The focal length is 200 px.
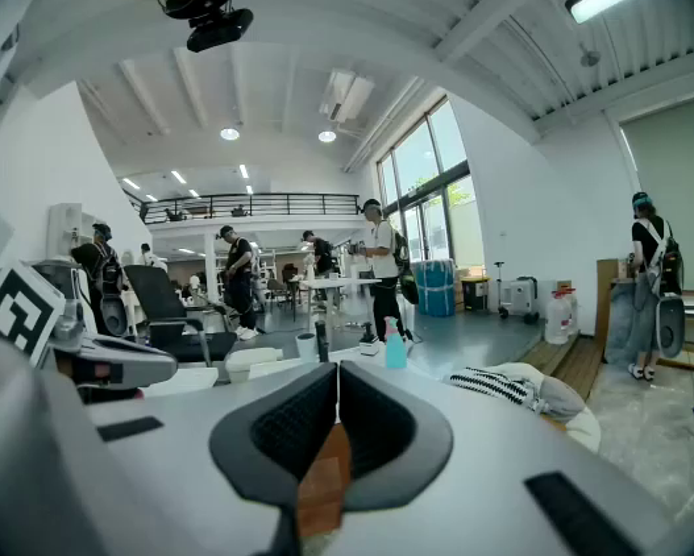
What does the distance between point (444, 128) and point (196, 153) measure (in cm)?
717.9

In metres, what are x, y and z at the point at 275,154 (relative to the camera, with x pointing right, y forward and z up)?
(-2.341, 5.643, 4.044)

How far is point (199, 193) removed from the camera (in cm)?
590.1

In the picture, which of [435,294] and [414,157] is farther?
[414,157]

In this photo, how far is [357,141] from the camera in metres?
5.973

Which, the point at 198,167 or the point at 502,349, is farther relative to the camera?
the point at 198,167

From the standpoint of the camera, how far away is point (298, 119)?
16.178ft

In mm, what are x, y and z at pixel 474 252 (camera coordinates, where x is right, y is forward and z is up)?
(2343, 3266, 453)

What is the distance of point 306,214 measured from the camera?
6131 mm

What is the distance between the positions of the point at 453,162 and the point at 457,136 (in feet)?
1.752

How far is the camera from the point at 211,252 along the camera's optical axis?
5.087 metres

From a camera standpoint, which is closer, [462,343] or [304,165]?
[462,343]

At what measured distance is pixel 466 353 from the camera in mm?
1639

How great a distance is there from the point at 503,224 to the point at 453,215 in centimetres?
126.8

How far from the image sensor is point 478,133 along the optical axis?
242.5 centimetres

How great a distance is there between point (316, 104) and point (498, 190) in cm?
517.2

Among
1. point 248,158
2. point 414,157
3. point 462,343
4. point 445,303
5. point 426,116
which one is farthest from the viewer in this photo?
point 248,158

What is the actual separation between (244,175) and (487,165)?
267.83 inches

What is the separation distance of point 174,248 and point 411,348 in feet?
27.161

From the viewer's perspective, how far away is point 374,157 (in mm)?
5449

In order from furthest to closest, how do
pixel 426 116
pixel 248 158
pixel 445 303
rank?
pixel 248 158, pixel 426 116, pixel 445 303

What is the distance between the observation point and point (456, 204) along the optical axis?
3502 mm

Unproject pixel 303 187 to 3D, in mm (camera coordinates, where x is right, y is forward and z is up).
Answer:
(-1449, 6152, 3007)
